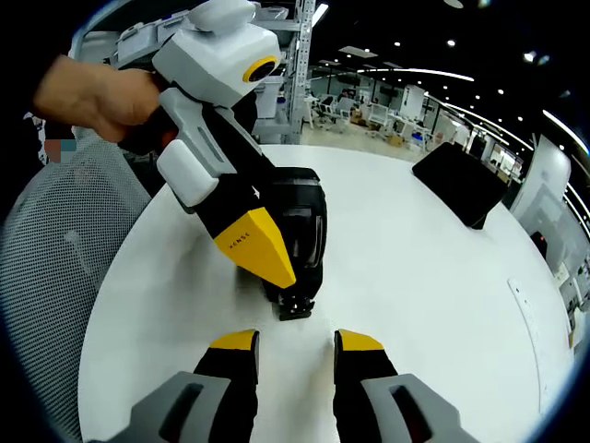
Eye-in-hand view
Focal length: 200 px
- Say the depth of pixel <270, 272>. (Unit: millimetres) A rough figure will do. Write numbers in words.
- one hundred three millimetres
- Which sits further from the lens, the black tape measure at pixel <299, 231> or pixel <441, 209>?
- pixel <441, 209>
- From the camera's point of view, is pixel <408, 238> or pixel <367, 116> farther away?
- pixel <367, 116>
